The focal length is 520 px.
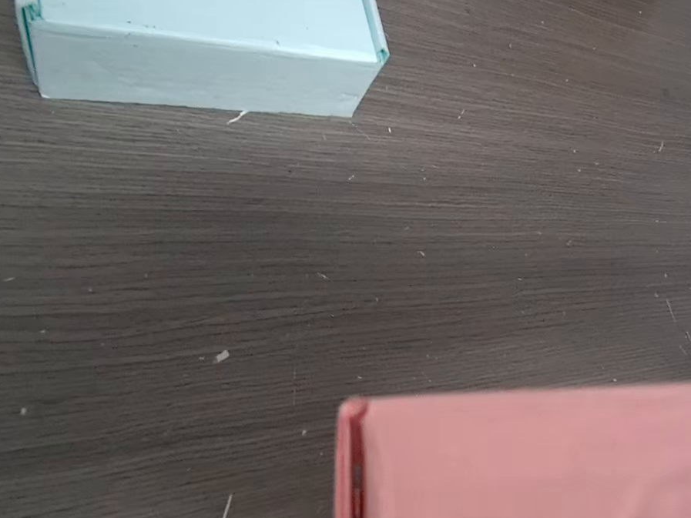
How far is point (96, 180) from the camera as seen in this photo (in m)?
0.225

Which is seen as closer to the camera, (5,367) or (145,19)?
(5,367)

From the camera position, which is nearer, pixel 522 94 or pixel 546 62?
pixel 522 94

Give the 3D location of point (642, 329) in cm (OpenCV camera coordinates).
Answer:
(19.9, 4.6, 33.8)

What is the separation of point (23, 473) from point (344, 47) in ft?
0.694

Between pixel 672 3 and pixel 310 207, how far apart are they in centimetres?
46.0

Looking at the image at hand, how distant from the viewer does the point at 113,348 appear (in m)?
0.204

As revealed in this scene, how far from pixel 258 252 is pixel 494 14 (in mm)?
257

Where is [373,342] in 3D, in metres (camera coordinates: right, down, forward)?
(0.014, 0.039, 0.252)

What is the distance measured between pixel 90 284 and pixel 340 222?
11.9 cm

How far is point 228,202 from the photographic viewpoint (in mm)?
247

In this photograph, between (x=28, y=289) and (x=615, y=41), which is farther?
(x=615, y=41)

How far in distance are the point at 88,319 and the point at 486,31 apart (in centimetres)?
31.0

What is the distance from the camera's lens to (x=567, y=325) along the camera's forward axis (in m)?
0.311

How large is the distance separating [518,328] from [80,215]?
22.8cm

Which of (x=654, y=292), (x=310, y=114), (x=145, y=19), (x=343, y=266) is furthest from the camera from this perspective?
(x=654, y=292)

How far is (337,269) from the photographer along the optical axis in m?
0.258

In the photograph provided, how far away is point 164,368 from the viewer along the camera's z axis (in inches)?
8.21

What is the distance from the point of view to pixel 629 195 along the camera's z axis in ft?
1.255

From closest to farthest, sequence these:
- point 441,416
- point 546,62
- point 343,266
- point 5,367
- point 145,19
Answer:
point 441,416
point 5,367
point 145,19
point 343,266
point 546,62

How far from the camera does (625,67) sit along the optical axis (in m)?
0.438

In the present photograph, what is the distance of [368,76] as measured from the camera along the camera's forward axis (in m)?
0.269

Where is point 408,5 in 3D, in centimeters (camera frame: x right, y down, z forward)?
(4.1, -14.9, 34.8)
